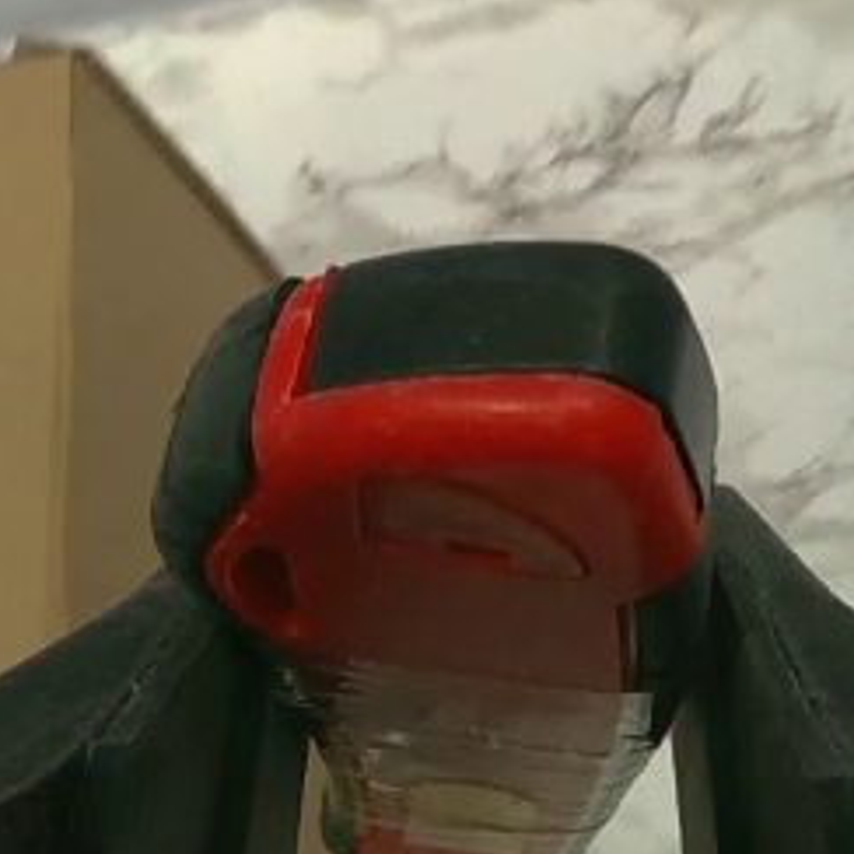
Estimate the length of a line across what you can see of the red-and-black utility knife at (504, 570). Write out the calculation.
Actual span ~ 3.3 cm
Edge pixels: (204, 570), (705, 570)
Span in the image = 705 - 204 = 501 px
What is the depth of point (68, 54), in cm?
31.6
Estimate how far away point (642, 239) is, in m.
0.485
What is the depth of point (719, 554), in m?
0.116
